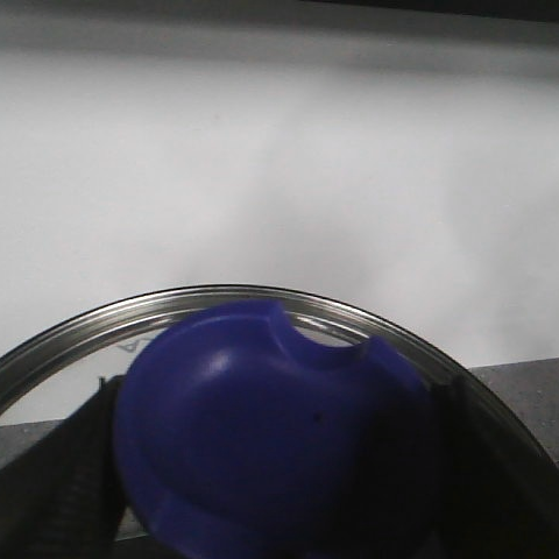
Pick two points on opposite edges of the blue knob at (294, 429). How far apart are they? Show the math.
Physical size ≈ 5.3 cm
Edge pixels: (114, 429), (438, 429)
Apparent size = 438 − 114 = 324 px
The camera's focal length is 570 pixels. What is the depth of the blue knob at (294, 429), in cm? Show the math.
Depth = focal length × physical size ÷ apparent size = 570 × 5.3 ÷ 324 = 9.3 cm
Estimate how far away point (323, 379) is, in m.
0.105
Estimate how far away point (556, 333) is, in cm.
51.7
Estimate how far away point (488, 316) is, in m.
0.476
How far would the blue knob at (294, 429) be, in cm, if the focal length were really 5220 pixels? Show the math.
Depth = focal length × physical size ÷ apparent size = 5220 × 5.3 ÷ 324 = 85.4 cm
